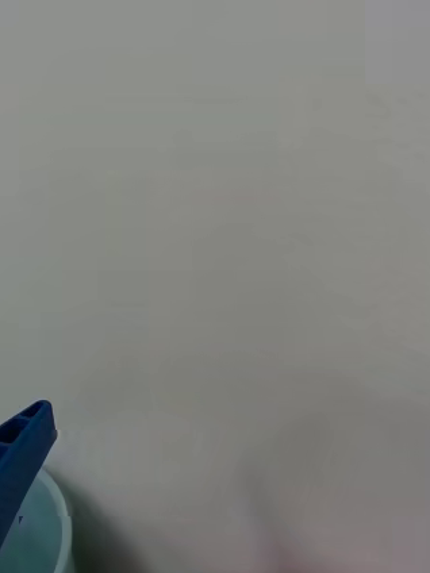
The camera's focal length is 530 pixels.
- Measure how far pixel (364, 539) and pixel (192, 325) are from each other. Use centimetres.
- 12.0 centimetres
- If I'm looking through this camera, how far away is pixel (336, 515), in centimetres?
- 23.4 centimetres
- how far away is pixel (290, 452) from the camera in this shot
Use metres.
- 0.233 metres
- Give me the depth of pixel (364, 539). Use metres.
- 0.231 metres
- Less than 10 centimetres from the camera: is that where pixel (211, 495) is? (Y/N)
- N
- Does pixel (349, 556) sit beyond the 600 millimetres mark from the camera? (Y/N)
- N
